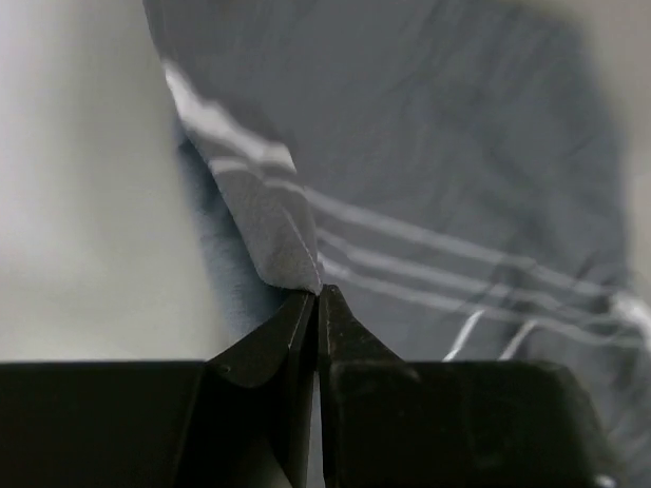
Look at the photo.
Could you estimate how far the surface at (224, 91) is from the camera? No need to be exact. Use a full sentence.
The distance between the lens and the surface at (224, 91) is 26 centimetres.

Of the surface at (574, 261) and the surface at (422, 304), which one is farther from the camera? Use a full sentence.
In terms of distance to the camera, between the surface at (422, 304) and the surface at (574, 261) the larger belongs to the surface at (574, 261).

what's the real distance the surface at (400, 254) to the surface at (574, 261)
No need to be exact. Use a full sentence.
The direct distance between the surface at (400, 254) and the surface at (574, 261) works out to 20 centimetres.

Can you tell how far the surface at (185, 278) is from the camera? No need to be exact. Use a full sentence.
Judging by eye, the surface at (185, 278) is 24 centimetres from the camera.

What's the difference between how far the surface at (427, 123) is and how far the surface at (272, 38) is from the camera? No need to be exact. Use a full sentence.
The depth of the surface at (427, 123) minus the depth of the surface at (272, 38) comes out to 4 centimetres.

